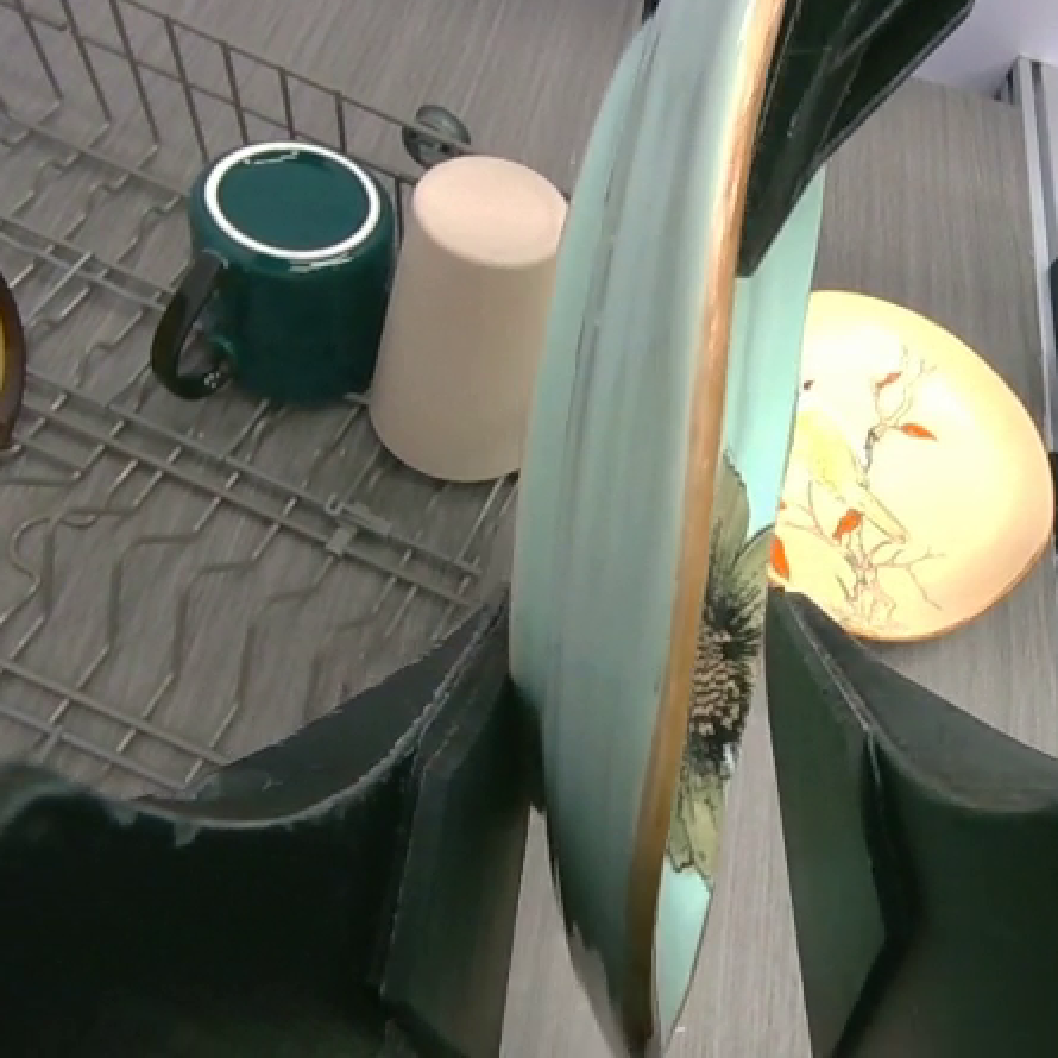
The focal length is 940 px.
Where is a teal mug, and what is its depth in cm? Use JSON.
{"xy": [281, 291], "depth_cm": 38.3}
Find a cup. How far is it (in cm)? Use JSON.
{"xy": [462, 345], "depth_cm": 37.1}
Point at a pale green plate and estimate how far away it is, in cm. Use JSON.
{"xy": [605, 659], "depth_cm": 8.9}
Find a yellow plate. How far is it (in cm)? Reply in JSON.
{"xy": [916, 517], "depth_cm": 48.6}
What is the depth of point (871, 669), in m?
0.104
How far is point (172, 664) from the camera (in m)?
0.381
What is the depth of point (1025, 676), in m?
0.466
